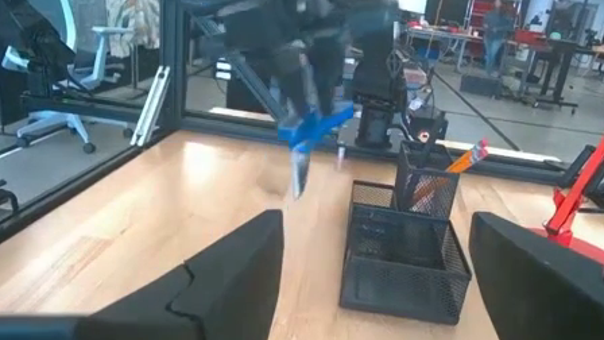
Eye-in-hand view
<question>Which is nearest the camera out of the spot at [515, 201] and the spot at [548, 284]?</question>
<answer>The spot at [548, 284].</answer>
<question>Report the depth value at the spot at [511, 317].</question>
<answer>81 mm.</answer>
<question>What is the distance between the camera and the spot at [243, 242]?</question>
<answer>89 mm.</answer>
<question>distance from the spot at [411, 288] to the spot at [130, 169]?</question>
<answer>435 mm.</answer>
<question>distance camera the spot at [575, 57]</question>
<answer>4097 mm.</answer>
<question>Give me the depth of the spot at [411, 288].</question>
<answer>380 mm.</answer>
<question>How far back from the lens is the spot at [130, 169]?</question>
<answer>632 mm.</answer>
